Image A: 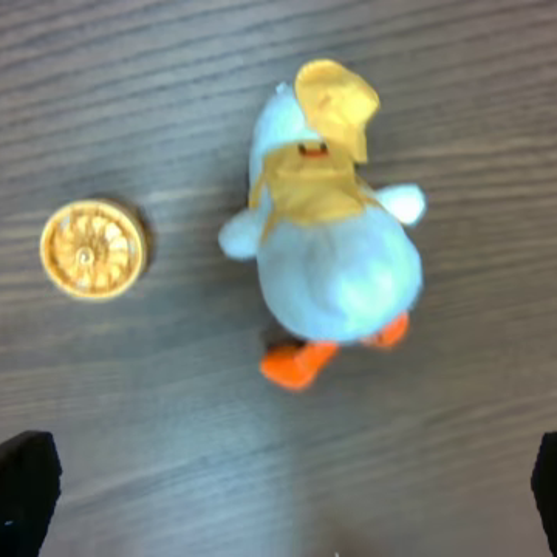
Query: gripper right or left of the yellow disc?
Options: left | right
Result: right
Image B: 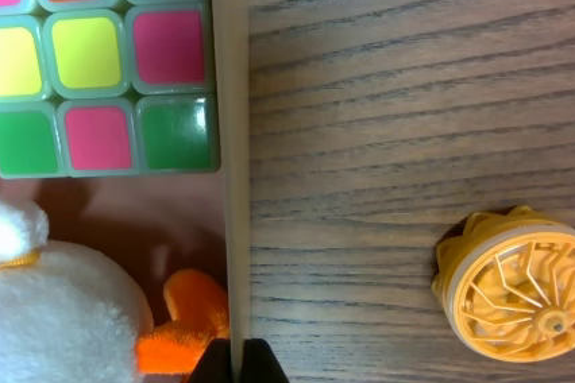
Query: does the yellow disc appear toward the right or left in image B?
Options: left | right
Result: right
